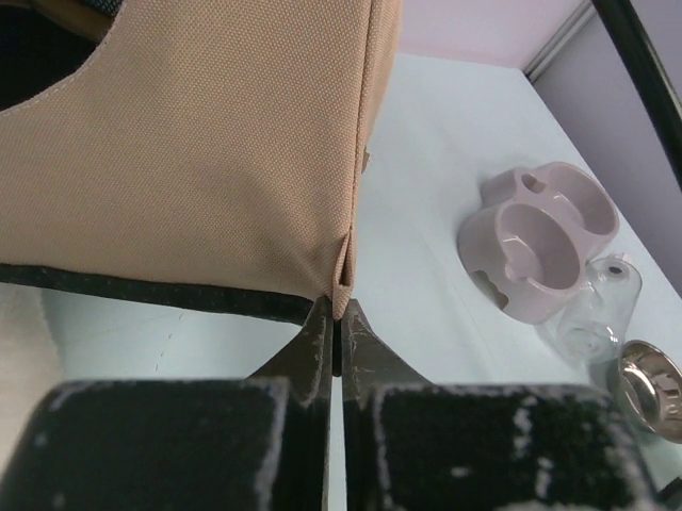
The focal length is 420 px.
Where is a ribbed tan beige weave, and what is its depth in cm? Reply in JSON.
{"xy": [195, 159], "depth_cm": 13.0}
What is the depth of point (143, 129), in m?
0.125
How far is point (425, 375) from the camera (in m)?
0.415
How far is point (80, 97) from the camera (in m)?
0.121
